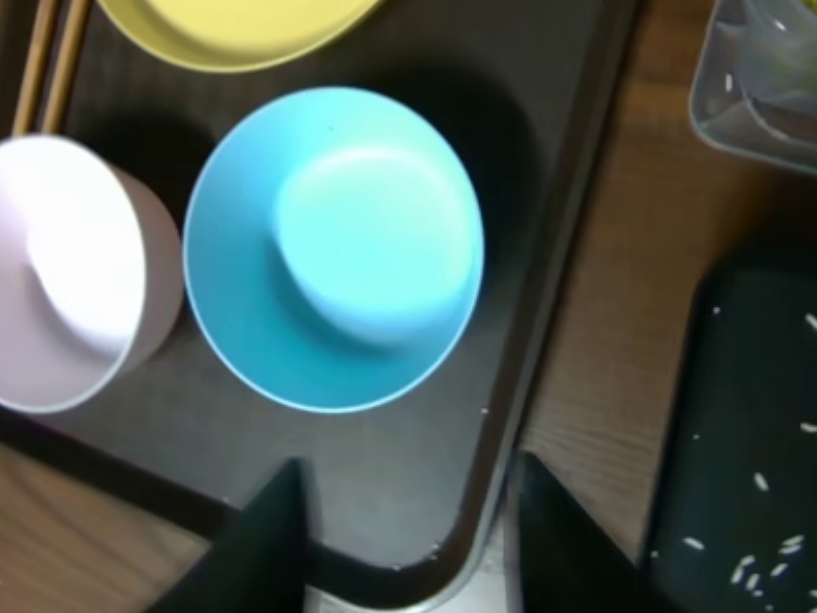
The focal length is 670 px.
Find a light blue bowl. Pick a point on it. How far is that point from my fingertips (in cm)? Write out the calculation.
Where the fingertips would meet: at (396, 513), depth ≈ 9.5 cm
Light blue bowl: at (333, 219), depth ≈ 29.4 cm
Forward = object depth - fingertip depth = 29.4 - 9.5 = 19.9 cm
Right of the fingertips ≈ -2.8 cm
Down from the fingertips ≈ -5.6 cm
Straight-line distance = √(forward² + right² + down²) = √(19.9² + (-2.8)² + (-5.6)²) = 20.9 cm
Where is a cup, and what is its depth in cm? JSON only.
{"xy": [54, 263], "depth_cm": 34.0}
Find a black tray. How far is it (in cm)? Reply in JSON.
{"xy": [489, 44], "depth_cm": 27.6}
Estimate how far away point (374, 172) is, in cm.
28.5
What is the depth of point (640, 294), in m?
0.260
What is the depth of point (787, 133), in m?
0.243
